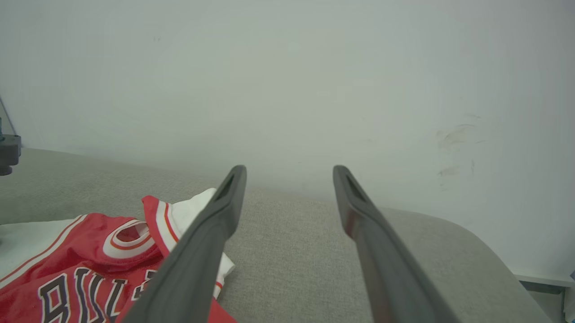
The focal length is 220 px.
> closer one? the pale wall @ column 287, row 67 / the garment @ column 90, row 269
Between the garment @ column 90, row 269 and the pale wall @ column 287, row 67, the nearer to the camera turns out to be the garment.
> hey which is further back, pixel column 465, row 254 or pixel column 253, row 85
Looking at pixel column 465, row 254 and pixel column 253, row 85, the one further back is pixel column 253, row 85.
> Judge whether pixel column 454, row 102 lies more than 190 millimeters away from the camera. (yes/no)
Yes.
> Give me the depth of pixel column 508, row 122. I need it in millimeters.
From the lens, pixel column 508, row 122 is about 464 millimeters away.
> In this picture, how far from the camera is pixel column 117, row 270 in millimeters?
Seen from the camera, pixel column 117, row 270 lies at a depth of 217 millimeters.
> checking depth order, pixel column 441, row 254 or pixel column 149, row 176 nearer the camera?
Between pixel column 441, row 254 and pixel column 149, row 176, the one that comes first in depth is pixel column 441, row 254.
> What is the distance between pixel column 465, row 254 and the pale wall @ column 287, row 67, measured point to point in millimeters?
The direct distance between pixel column 465, row 254 and the pale wall @ column 287, row 67 works out to 479 millimeters.
